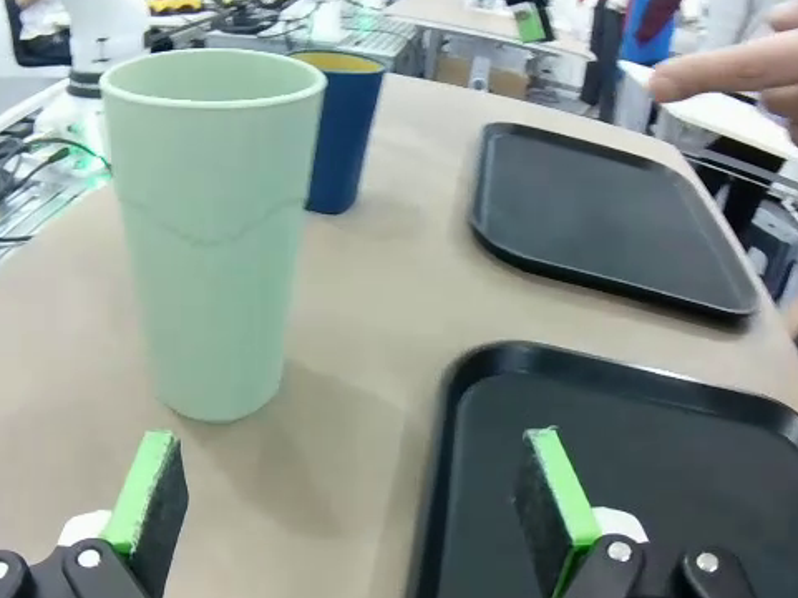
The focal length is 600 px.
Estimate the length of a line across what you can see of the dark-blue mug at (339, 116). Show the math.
Physical span ≈ 12.9 cm
Edges: (339, 52), (339, 213)
Span in the image = 213 − 52 = 161 px
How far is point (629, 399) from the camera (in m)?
0.330
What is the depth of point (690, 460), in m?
0.294
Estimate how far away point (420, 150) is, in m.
0.617
